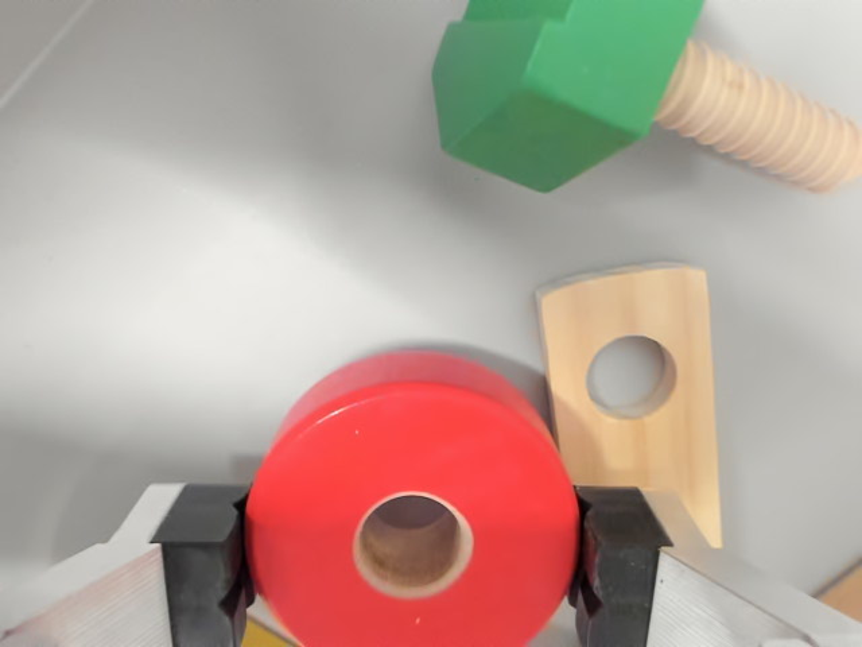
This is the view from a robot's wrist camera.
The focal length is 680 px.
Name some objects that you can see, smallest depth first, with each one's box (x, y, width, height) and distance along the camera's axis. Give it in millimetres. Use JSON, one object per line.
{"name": "green wooden bolt", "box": [434, 0, 428, 191], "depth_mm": 68}
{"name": "wooden block with hole", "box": [537, 264, 185, 282], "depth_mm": 111}

